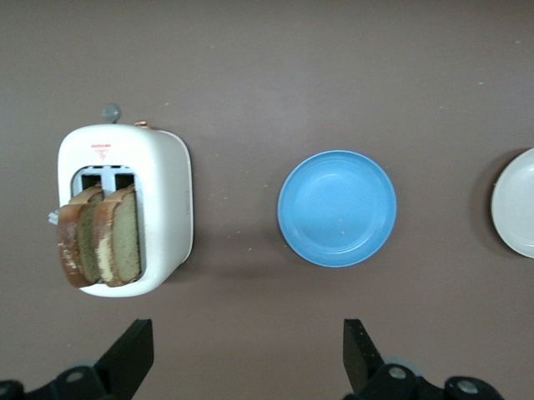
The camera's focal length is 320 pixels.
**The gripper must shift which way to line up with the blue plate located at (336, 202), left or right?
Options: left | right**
right

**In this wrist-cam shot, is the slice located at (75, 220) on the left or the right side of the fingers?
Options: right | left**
left

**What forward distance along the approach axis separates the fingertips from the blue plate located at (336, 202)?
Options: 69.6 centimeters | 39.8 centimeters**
39.8 centimeters

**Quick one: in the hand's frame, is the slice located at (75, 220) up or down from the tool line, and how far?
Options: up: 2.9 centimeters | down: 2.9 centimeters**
up: 2.9 centimeters

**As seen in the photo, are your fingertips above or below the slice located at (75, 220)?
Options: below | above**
below

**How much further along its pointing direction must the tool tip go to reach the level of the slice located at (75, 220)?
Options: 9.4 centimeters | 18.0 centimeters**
18.0 centimeters

